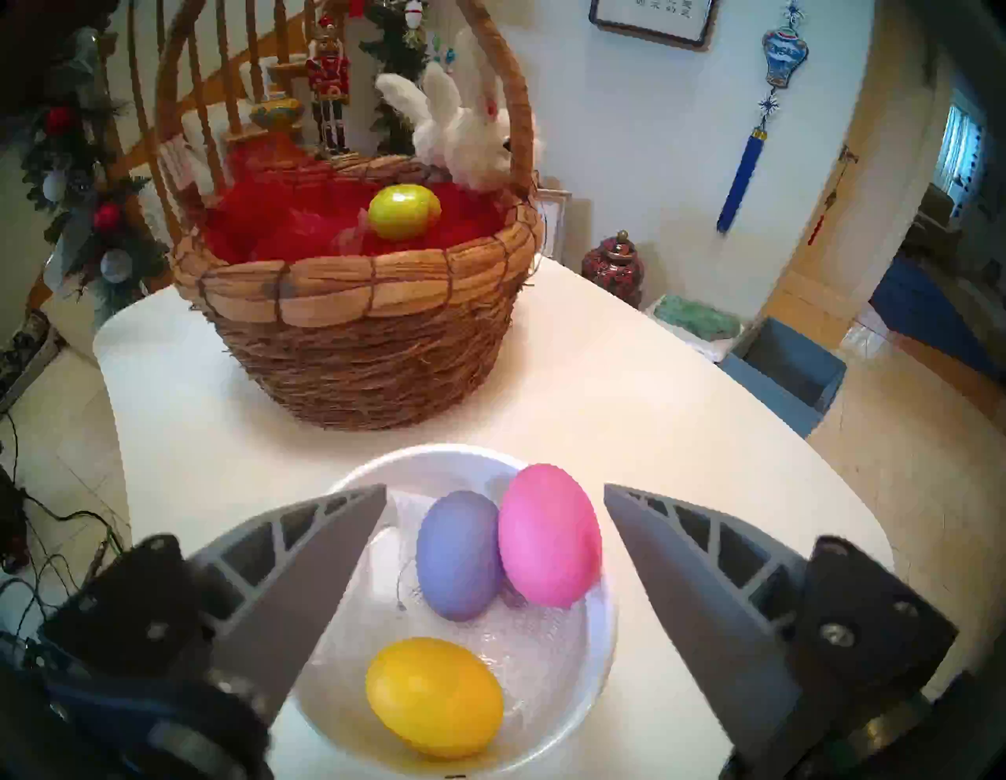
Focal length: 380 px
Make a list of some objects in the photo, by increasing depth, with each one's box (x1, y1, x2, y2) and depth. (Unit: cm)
- yellow egg: [366, 638, 503, 759], 11.8 cm
- pink egg: [498, 464, 602, 608], 13.6 cm
- purple egg: [416, 491, 503, 622], 15.1 cm
- white bowl: [294, 444, 617, 778], 19.5 cm
- brown wicker basket: [157, 0, 543, 430], 20.1 cm
- yellow egg: [368, 184, 441, 241], 21.9 cm
- white plush bunny: [376, 28, 512, 191], 24.6 cm
- red nutcracker figurine: [307, 15, 349, 154], 82.3 cm
- christmas garland: [360, 0, 428, 155], 91.4 cm
- red nutcracker figurine: [581, 231, 644, 308], 122.8 cm
- blue-gray storage bin: [720, 318, 846, 438], 125.1 cm
- framed picture: [536, 189, 572, 263], 129.6 cm

